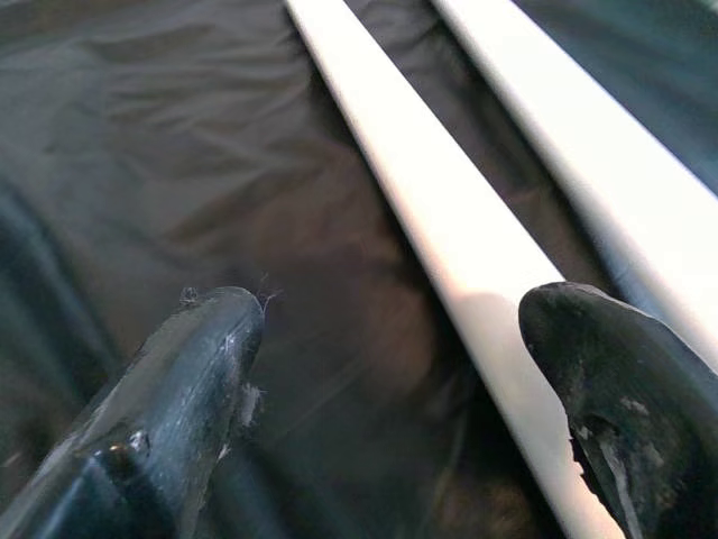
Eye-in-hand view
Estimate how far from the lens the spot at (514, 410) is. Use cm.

Approx. 11 centimeters.

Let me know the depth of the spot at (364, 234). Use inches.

Approx. 6 inches.

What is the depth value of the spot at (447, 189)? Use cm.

Approx. 15 centimeters.

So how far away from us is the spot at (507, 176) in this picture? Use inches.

Approx. 7 inches.

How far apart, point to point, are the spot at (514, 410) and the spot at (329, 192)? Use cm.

Approx. 10 centimeters.

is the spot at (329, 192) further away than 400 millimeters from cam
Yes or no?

No.

